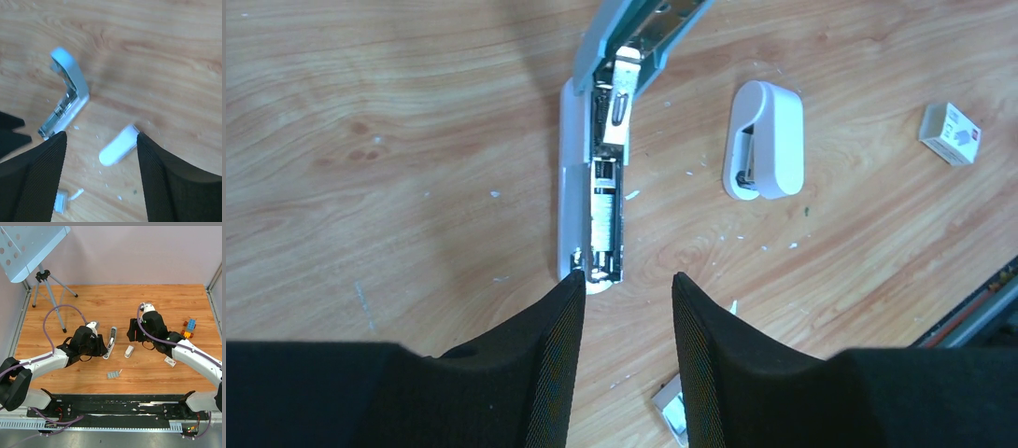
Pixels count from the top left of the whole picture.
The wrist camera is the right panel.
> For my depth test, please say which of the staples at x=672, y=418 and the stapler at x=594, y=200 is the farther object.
The staples
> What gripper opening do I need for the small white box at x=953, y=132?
3.4 centimetres
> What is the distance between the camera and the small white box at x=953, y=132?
31.4 centimetres
